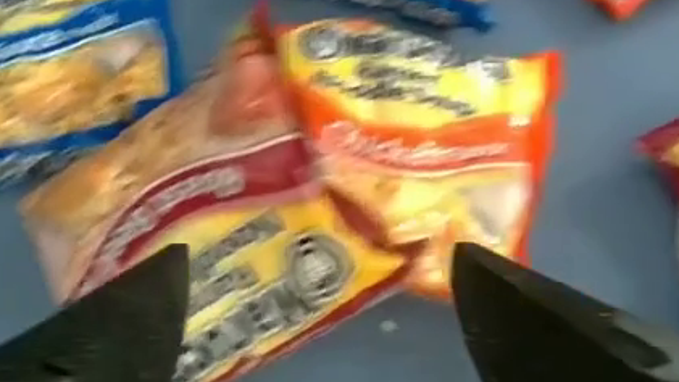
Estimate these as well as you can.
Which lies at the greater depth: the spot at pixel x=428, y=8 or the ramen packet at x=302, y=202? the spot at pixel x=428, y=8
Can you tell if the spot at pixel x=63, y=107 is more than 10 inches away from the camera? Yes or no? no
Where along the depth axis is the spot at pixel x=262, y=149, counting from the camera? 6.5 inches
If I'm looking through this camera, how far away is the spot at pixel x=324, y=342? 8.5 inches
Which is closer to where the photo was taken from, the spot at pixel x=615, y=41 or the spot at pixel x=674, y=310? the spot at pixel x=674, y=310
Depth to the spot at pixel x=145, y=337, please. 2.9 inches
